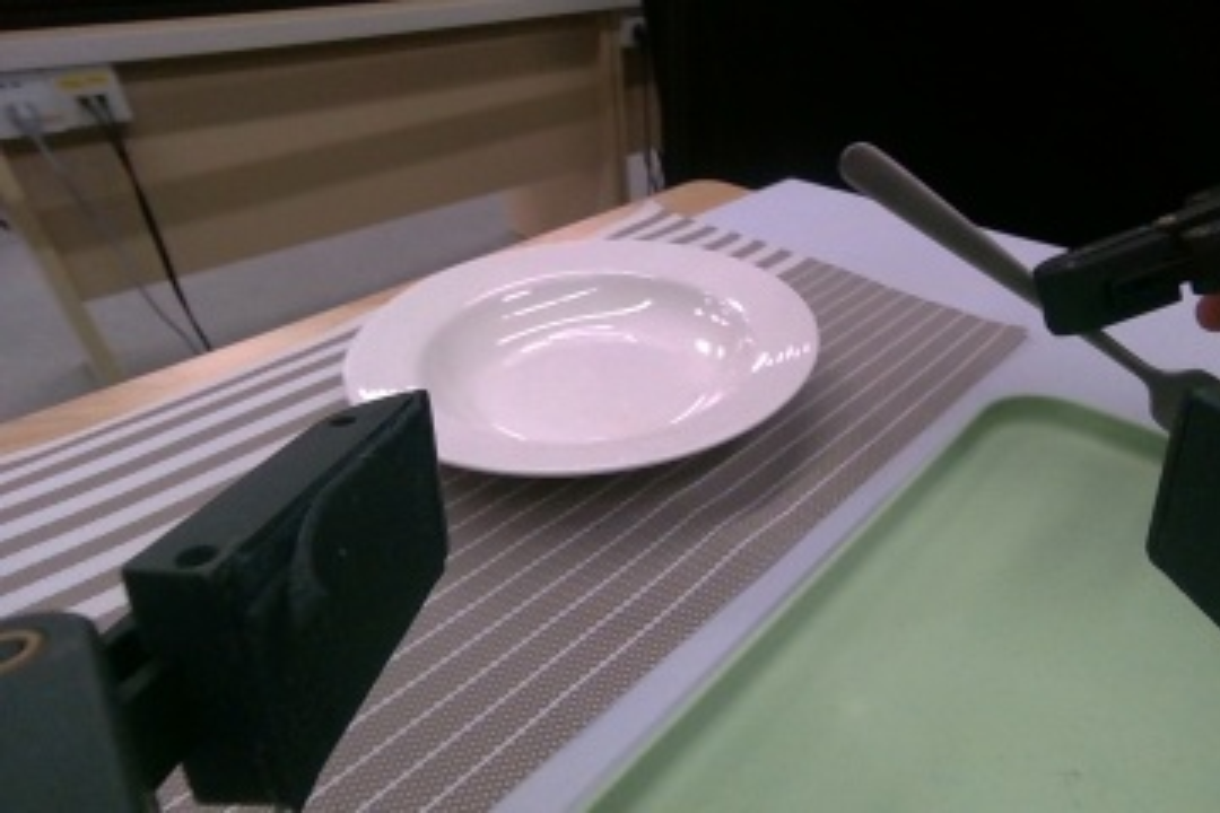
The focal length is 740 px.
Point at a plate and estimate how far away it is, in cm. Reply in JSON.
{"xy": [601, 353], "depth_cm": 37.9}
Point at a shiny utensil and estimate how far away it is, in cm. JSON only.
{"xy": [869, 171], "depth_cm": 22.6}
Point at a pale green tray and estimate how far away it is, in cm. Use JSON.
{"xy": [991, 669], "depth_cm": 22.7}
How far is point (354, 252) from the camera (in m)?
2.301
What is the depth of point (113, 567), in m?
0.267
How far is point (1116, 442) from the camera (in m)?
0.317
